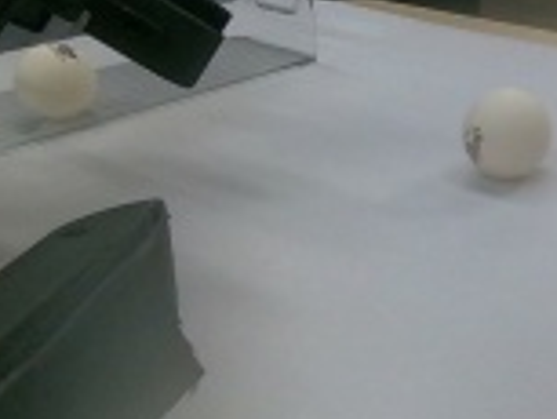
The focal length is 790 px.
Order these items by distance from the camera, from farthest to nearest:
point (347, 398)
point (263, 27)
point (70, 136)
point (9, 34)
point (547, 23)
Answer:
point (547, 23)
point (263, 27)
point (70, 136)
point (9, 34)
point (347, 398)

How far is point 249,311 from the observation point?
10.94 inches

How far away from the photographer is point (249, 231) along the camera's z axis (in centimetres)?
33.0

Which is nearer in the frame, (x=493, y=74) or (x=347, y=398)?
(x=347, y=398)

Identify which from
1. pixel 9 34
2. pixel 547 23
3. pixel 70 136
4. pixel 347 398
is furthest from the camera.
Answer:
pixel 547 23

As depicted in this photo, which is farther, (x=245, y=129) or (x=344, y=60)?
(x=344, y=60)

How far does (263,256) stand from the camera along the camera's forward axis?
1.018 feet

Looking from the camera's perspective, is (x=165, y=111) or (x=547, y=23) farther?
(x=547, y=23)

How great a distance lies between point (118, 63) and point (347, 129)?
12.9cm

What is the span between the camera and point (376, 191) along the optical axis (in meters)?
0.349

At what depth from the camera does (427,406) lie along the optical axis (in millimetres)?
221

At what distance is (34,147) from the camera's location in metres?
0.437

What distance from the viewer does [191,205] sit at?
0.357 m

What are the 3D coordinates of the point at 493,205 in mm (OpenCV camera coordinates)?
(89, -1, 321)

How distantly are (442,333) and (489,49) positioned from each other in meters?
0.324

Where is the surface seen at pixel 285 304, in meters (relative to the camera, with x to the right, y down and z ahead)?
(0.004, 0.032, 0.279)

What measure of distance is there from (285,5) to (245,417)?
13.08 inches

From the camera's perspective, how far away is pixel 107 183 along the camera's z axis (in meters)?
0.388

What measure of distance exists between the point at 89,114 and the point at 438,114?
18.5 cm

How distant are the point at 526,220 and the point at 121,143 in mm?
220

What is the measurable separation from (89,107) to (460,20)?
0.346m

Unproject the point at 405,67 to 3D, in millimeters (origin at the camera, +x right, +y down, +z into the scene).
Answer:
(82, -91, 502)

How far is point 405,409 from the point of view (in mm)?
222
